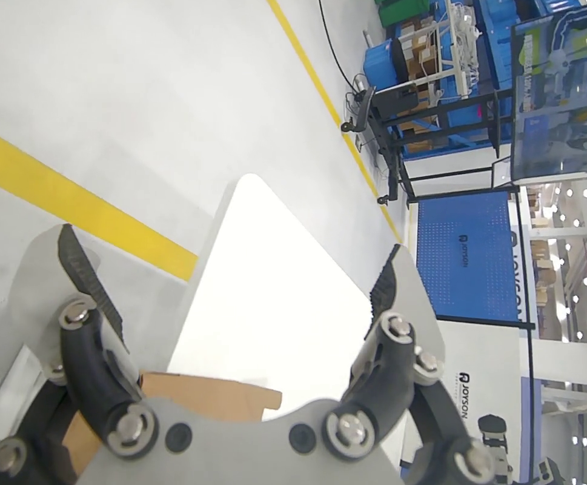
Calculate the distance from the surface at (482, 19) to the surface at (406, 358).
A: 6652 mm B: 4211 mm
B: 4211 mm
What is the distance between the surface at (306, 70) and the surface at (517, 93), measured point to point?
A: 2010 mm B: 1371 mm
B: 1371 mm
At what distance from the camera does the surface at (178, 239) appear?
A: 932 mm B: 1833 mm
A: 932 mm
